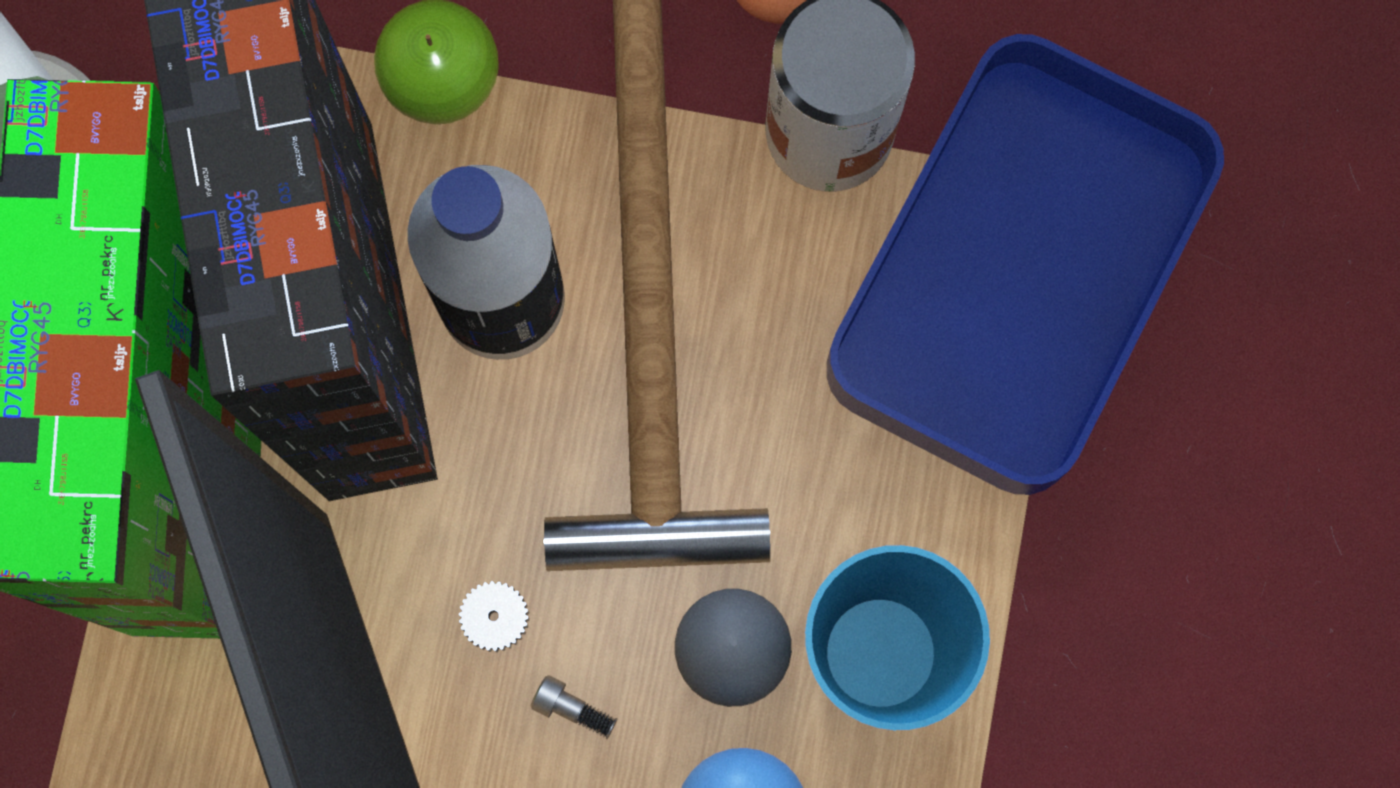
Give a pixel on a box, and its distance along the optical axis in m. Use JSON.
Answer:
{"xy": [86, 353], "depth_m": 0.904}

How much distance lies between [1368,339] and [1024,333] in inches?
6.89

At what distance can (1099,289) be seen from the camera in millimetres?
1186

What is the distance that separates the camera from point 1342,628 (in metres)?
1.16

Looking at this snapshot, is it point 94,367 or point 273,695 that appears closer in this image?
point 273,695

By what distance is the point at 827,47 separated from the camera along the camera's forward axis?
42.68 inches

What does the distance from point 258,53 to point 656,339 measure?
31.1 centimetres

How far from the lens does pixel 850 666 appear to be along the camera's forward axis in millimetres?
1149

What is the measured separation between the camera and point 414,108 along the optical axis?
3.817ft

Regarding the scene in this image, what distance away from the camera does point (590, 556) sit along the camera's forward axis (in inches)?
44.84

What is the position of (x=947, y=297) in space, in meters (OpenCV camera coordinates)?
(0.125, -0.049, 1.185)

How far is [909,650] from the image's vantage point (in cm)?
115.1

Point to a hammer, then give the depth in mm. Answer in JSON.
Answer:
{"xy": [650, 349], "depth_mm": 1156}

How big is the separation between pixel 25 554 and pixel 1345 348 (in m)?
0.66

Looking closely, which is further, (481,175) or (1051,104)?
(1051,104)

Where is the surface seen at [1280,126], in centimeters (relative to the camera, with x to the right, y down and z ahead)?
(29.9, -13.8, 120.5)

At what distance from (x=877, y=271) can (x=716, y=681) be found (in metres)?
0.22

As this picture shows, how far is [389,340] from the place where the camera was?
1052 millimetres

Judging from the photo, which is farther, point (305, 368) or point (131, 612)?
point (131, 612)
